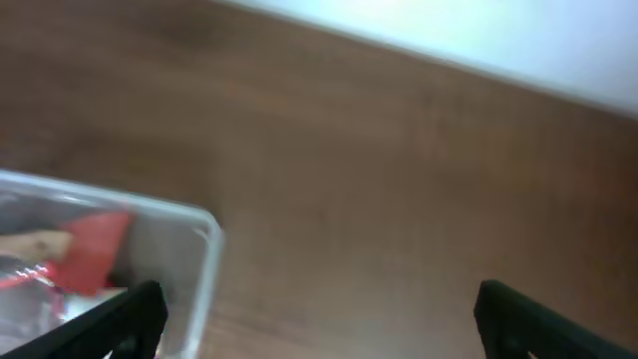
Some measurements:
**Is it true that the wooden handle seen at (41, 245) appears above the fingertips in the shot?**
yes

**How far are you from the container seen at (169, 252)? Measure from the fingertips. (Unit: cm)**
34.1 centimeters

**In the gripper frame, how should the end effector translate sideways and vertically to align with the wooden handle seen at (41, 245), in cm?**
30.1 centimeters left; 14.0 centimeters down

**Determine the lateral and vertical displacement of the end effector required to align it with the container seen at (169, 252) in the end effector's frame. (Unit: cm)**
17.5 centimeters left; 16.8 centimeters down

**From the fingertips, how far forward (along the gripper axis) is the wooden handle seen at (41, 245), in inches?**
8.4 inches

